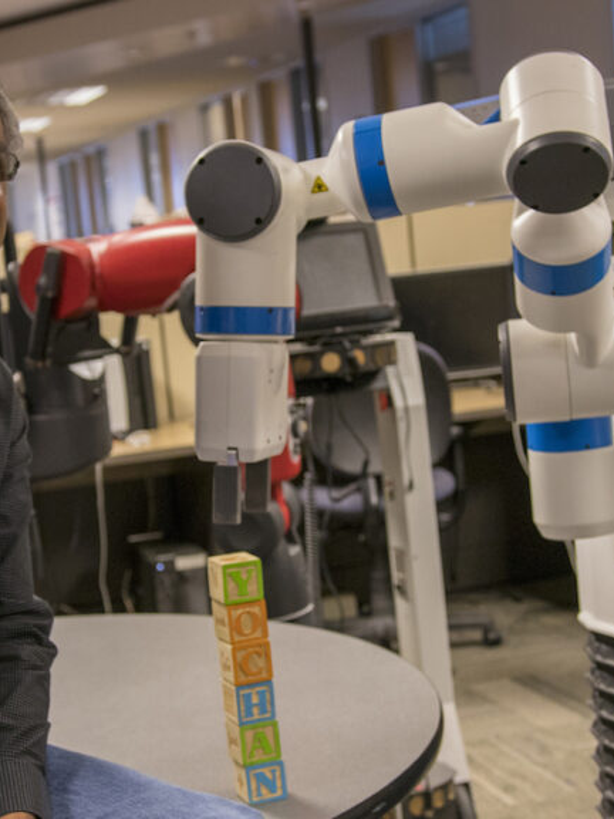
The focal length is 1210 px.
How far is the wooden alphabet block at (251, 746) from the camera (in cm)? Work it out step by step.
Endpoints: (228, 743), (280, 743)
True size ~ 5.1 cm
Apparent size = 280 - 228 = 52 px
Depth = focal length * true size / apparent size = 1210 * 5.1 / 52 = 118.7 cm
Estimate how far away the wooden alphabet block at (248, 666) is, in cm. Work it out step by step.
Endpoints: (218, 663), (272, 663)
True size ~ 5.2 cm
Apparent size = 272 - 218 = 54 px
Depth = focal length * true size / apparent size = 1210 * 5.2 / 54 = 116.5 cm
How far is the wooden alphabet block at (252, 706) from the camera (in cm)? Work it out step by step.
Endpoints: (223, 703), (275, 703)
True size ~ 5.0 cm
Apparent size = 275 - 223 = 52 px
Depth = focal length * true size / apparent size = 1210 * 5.0 / 52 = 116.3 cm
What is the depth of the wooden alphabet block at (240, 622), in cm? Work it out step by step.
Endpoints: (214, 622), (268, 622)
True size ~ 5.2 cm
Apparent size = 268 - 214 = 54 px
Depth = focal length * true size / apparent size = 1210 * 5.2 / 54 = 116.5 cm
